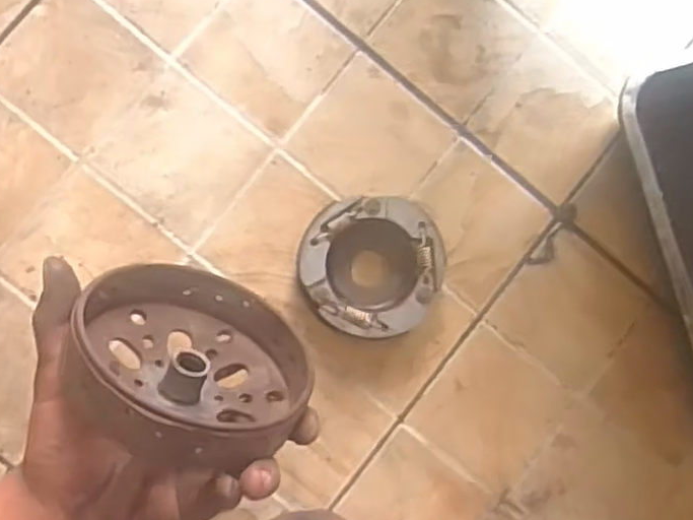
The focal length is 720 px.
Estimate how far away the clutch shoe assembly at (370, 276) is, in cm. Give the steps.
Opposite edges: (295, 267), (445, 267)
Actual span ≈ 11.1 cm
Span in the image = 445 - 295 = 150 px
Depth = focal length × actual span / span in the image = 720 × 11.1 / 150 = 53.3 cm
